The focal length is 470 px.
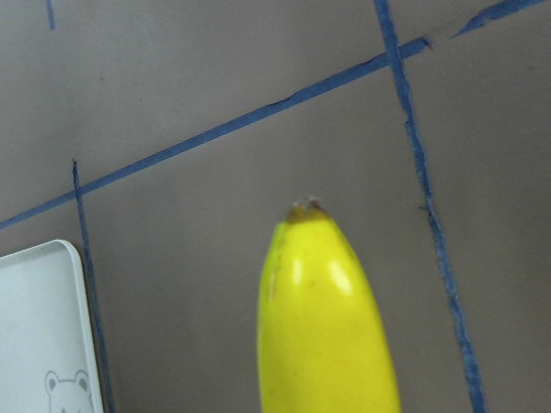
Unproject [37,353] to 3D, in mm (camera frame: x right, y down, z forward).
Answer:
(-305, 189, 612)

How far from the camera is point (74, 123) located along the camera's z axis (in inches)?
21.78

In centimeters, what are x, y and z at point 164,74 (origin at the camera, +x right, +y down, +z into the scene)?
(-10.9, -13.1, 46.2)

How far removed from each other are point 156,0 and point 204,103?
4.99 inches

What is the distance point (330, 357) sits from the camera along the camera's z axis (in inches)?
4.68

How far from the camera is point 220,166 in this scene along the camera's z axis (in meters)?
0.424

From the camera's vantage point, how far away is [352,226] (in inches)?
13.76

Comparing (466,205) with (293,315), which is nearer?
(293,315)

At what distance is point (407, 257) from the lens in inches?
12.80

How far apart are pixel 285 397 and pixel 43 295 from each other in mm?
565

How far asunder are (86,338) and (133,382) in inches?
3.06

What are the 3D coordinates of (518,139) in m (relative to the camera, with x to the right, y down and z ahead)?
(0.150, -0.041, 0.282)

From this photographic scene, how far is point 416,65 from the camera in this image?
12.47 inches

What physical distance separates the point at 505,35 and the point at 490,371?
0.213 m

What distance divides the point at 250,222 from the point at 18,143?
401 mm

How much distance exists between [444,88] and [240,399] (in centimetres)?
31.0

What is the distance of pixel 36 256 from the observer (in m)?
0.606

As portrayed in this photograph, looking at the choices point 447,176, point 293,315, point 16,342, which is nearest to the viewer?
point 293,315

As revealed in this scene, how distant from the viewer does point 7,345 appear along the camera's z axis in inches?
25.91

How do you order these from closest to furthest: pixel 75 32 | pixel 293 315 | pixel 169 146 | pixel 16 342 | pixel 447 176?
pixel 293 315 → pixel 447 176 → pixel 169 146 → pixel 75 32 → pixel 16 342

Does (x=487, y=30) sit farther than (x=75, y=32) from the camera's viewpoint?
No

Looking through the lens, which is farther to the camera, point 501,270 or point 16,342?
point 16,342

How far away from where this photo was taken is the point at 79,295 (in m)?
0.536
